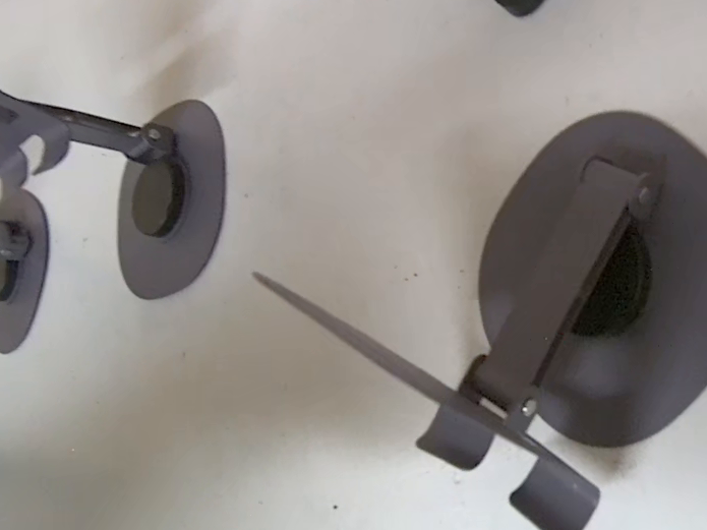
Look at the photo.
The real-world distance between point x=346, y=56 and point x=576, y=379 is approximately 15.3 centimeters.
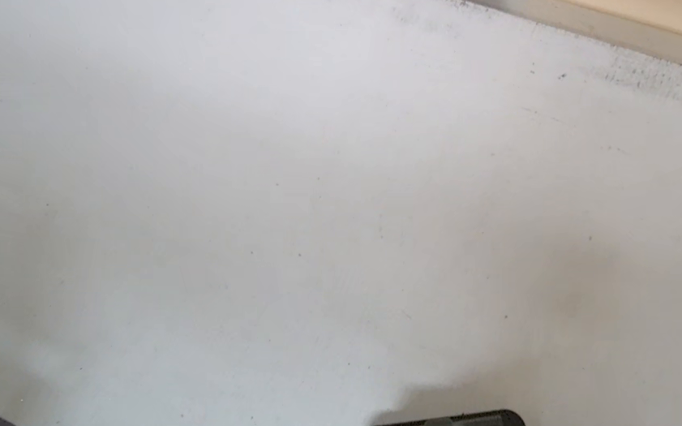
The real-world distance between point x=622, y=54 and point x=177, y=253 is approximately 24.3 centimeters.
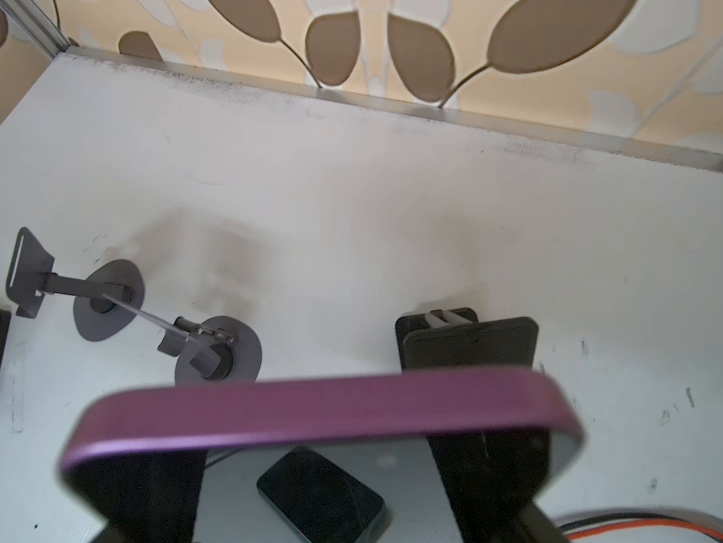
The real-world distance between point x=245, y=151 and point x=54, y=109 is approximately 34.7 centimeters.
